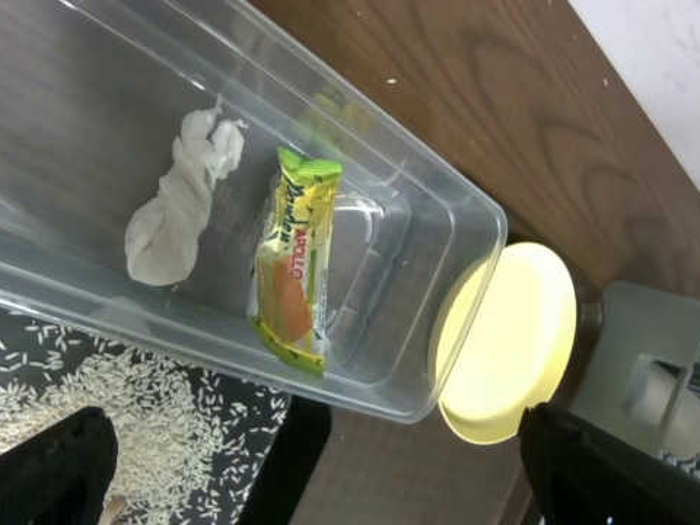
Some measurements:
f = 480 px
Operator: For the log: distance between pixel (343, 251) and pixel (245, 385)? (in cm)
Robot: About 11.4cm apart.
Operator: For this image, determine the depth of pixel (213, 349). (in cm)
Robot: 22.2cm or so.
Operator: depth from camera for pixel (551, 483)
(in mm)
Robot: The depth is 84mm.
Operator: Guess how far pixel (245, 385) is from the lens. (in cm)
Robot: Looks like 31.2cm.
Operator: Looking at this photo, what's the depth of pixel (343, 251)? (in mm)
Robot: Roughly 338mm from the viewpoint.
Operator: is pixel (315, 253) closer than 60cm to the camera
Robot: yes
